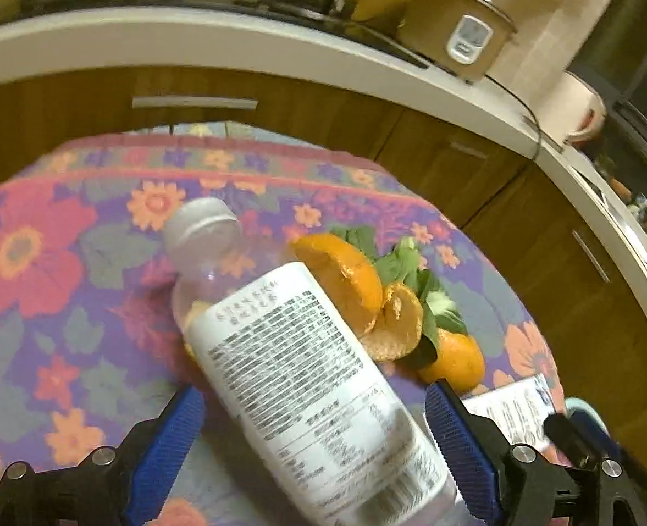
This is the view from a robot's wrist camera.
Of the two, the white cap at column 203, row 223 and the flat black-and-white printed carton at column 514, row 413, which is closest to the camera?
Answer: The white cap is in front.
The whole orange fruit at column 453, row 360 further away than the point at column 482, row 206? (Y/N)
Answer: N.
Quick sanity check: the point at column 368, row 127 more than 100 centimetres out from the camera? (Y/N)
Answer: N.
